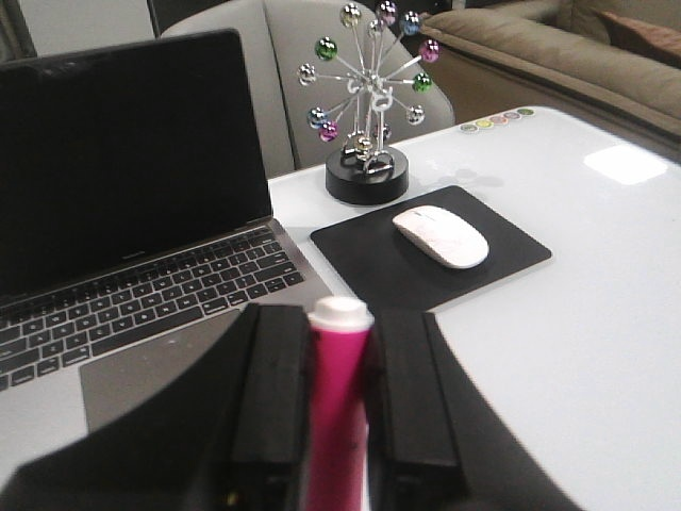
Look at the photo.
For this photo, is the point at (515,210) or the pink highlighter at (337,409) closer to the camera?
the pink highlighter at (337,409)
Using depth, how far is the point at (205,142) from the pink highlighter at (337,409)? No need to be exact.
approx. 457 millimetres
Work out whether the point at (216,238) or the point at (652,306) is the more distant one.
the point at (216,238)
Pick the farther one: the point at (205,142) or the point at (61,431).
the point at (205,142)
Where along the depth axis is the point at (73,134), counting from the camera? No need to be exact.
approx. 471 millimetres
